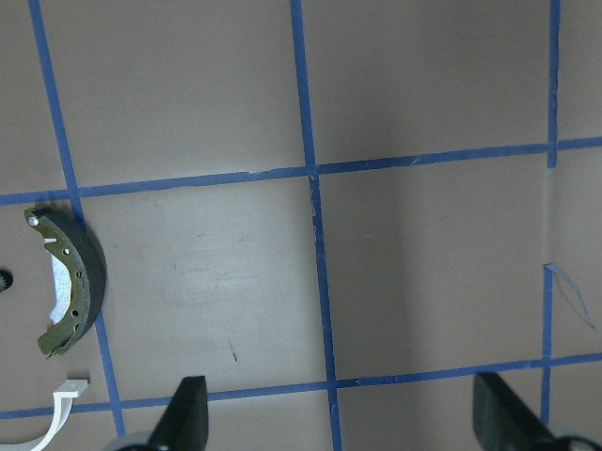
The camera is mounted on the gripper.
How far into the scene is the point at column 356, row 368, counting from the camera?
19.0 inches
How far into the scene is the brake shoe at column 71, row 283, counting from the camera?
17.5 inches
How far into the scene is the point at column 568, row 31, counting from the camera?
16.3 inches
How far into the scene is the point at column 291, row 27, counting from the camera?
16.2 inches
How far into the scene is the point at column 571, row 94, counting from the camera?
16.8 inches
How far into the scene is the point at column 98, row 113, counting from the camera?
16.6 inches
